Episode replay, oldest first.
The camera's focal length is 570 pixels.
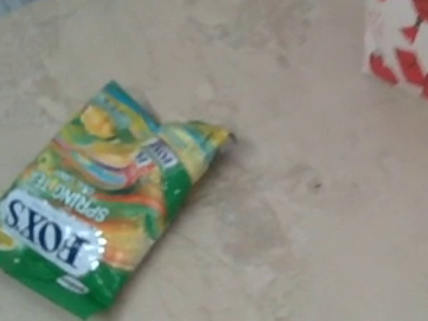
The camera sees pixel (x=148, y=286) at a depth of 37.4 cm.
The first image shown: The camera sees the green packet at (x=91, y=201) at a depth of 39.1 cm.
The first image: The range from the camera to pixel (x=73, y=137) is 42.9 cm.
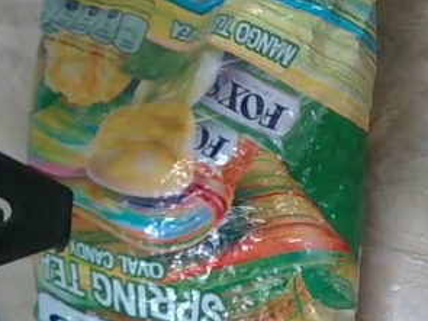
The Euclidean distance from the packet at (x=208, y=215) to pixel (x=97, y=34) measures 7.7 cm.
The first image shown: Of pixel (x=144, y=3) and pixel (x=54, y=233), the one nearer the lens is pixel (x=54, y=233).
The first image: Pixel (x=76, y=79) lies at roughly 54.4 cm from the camera.
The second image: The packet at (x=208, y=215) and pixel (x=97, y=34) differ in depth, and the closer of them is the packet at (x=208, y=215).
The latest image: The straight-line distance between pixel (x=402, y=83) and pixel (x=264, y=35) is 4.1 cm.
